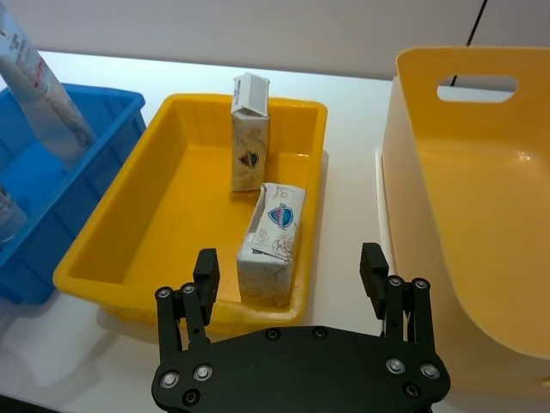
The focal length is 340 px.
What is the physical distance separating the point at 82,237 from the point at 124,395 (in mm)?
126

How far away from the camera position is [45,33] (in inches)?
22.17

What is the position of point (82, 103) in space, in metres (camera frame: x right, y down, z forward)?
(-0.225, -0.118, 0.388)

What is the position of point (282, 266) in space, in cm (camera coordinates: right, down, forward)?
(0.3, 3.5, 19.8)

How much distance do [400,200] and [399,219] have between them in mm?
17

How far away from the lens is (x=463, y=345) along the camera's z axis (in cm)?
18.2

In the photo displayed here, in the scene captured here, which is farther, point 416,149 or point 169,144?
point 169,144

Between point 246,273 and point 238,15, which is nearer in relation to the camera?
point 246,273

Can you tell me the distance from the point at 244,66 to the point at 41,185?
0.341 meters

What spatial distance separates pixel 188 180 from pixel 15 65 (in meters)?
0.182

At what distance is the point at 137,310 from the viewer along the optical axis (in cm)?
23.0

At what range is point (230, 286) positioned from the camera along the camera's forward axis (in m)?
0.308

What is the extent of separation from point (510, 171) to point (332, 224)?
0.223 meters

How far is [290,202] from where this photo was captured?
0.225m

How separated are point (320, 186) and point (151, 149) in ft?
0.608

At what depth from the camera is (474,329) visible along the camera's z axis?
0.538 feet

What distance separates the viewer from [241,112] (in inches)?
11.67

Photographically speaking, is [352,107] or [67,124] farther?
[352,107]

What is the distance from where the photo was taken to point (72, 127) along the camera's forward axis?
0.337 m

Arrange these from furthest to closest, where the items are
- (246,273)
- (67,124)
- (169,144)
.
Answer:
(169,144) → (67,124) → (246,273)

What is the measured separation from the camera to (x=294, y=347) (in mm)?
112

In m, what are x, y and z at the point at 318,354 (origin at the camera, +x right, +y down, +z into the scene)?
(0.013, 0.048, 0.108)

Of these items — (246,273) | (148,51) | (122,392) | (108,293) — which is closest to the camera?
(246,273)
